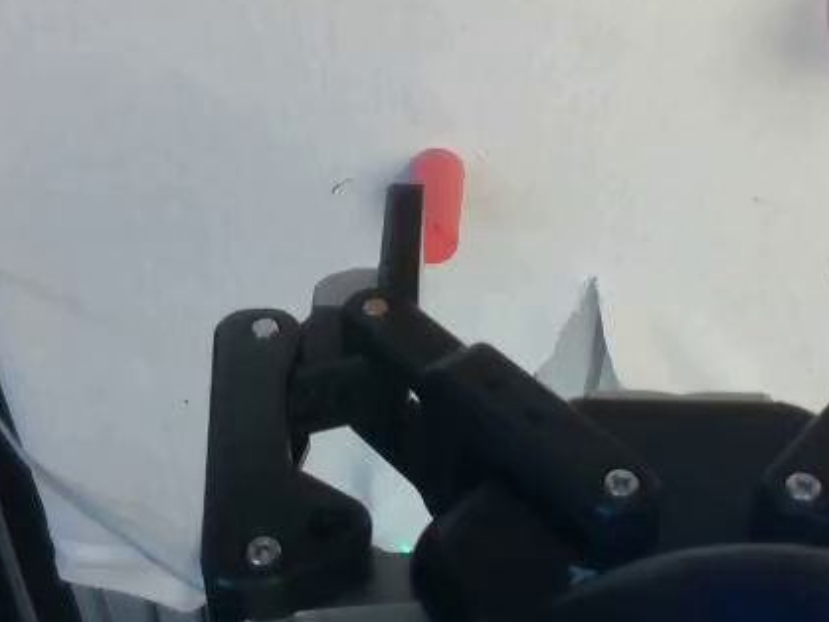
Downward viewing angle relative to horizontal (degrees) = 46
